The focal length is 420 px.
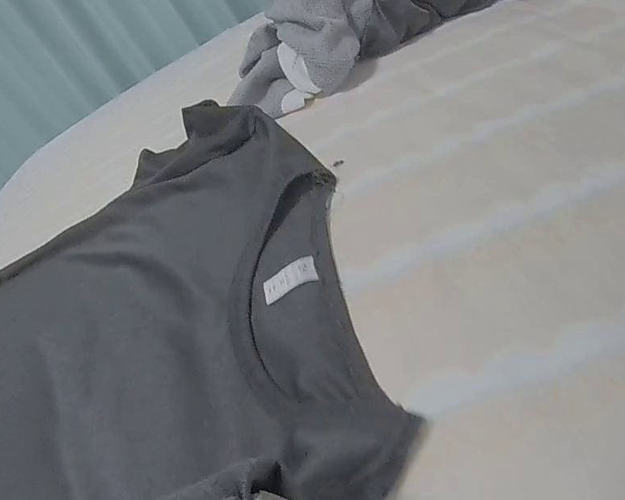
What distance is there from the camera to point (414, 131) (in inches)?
11.38

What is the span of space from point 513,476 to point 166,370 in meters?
0.160

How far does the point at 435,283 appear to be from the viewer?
18.8cm

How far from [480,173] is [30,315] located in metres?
0.360

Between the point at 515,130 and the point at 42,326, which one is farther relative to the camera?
the point at 42,326

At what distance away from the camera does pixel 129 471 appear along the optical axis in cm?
15.8

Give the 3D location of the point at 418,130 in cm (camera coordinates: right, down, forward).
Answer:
(7.4, -8.2, 28.8)

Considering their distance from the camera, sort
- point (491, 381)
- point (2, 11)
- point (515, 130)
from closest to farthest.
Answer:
1. point (491, 381)
2. point (515, 130)
3. point (2, 11)

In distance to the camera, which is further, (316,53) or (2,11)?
(2,11)

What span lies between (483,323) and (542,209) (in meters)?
0.070

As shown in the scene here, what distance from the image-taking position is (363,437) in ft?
0.432

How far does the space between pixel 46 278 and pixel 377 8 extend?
0.428 metres

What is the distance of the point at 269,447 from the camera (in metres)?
0.146

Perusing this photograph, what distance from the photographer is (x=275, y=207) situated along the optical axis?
0.892 ft

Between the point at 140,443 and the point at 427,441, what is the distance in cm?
12.5

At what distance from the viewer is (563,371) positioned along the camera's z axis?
0.136 m

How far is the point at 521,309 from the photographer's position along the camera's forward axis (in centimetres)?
16.1

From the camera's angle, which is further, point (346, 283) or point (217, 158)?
point (217, 158)

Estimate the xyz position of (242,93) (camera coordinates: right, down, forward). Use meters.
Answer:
(-0.073, -0.174, 0.446)

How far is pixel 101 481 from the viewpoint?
0.517 feet

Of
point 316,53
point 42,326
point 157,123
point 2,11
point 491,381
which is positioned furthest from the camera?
point 2,11

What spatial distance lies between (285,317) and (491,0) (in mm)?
434

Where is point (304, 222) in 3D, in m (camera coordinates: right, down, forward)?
(-0.005, -0.017, 0.257)
